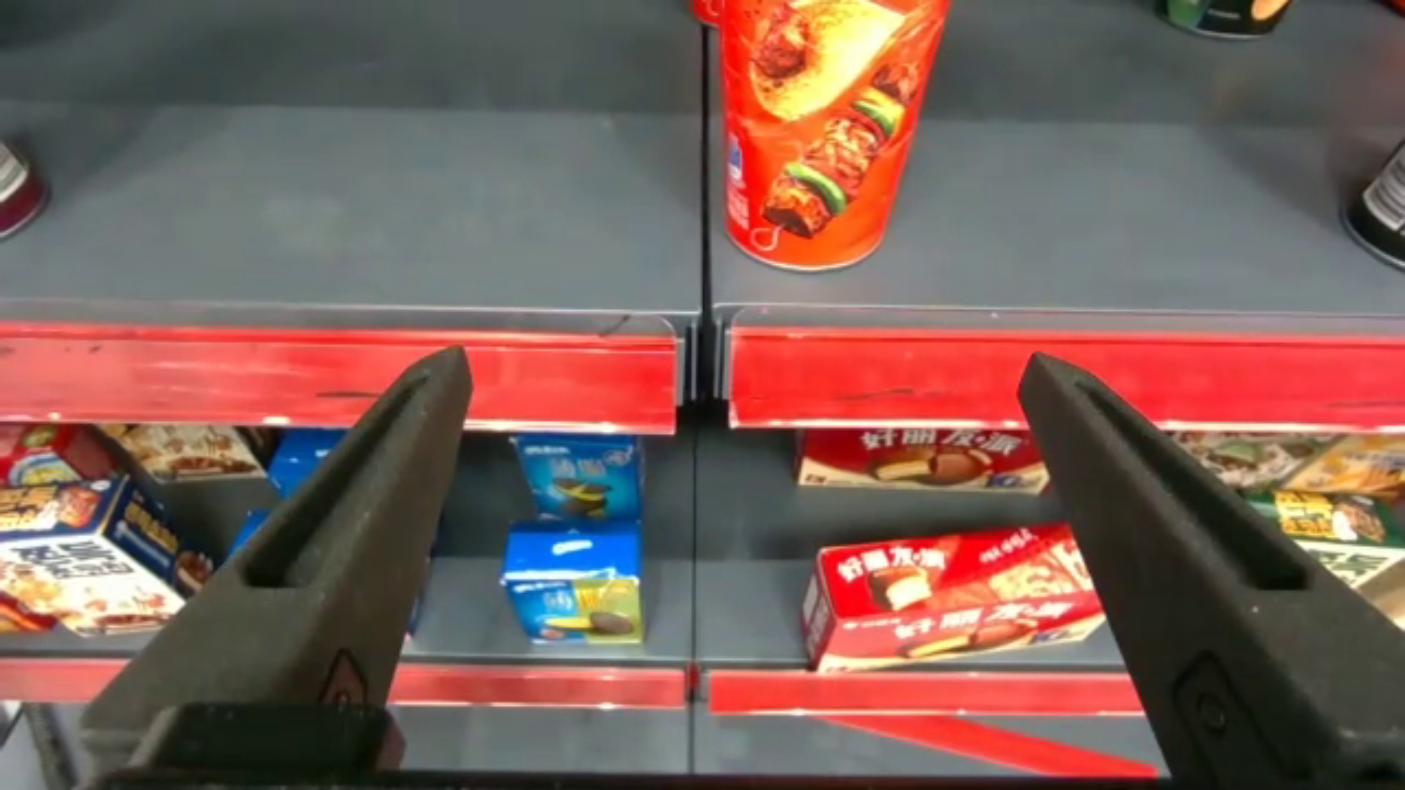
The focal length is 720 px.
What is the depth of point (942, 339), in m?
0.264
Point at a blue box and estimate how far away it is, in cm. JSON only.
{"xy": [574, 567], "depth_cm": 49.0}
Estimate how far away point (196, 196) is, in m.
0.305
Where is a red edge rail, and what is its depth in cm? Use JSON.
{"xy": [84, 371], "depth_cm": 27.0}
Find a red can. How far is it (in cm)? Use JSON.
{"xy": [826, 58], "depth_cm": 22.3}
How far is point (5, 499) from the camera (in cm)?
48.9
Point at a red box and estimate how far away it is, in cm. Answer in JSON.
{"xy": [925, 600], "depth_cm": 49.9}
